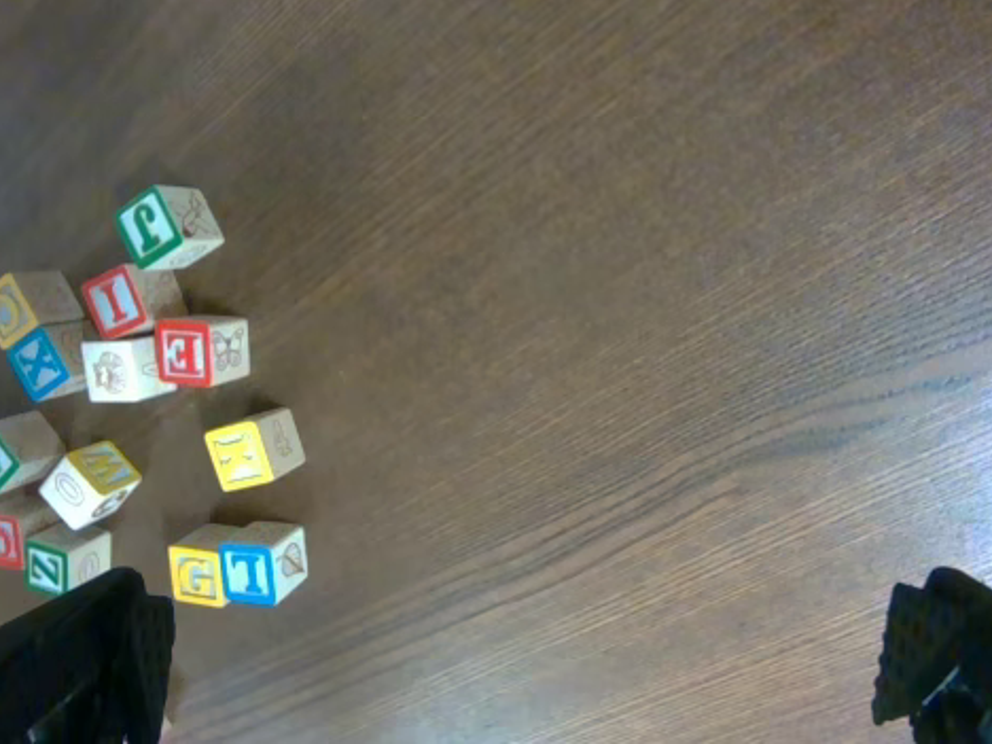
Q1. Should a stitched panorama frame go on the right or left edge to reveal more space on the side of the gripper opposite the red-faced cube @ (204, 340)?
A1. Right.

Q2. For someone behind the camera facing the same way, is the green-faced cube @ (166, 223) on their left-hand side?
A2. Yes.

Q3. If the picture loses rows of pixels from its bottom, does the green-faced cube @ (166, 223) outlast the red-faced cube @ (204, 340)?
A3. Yes.

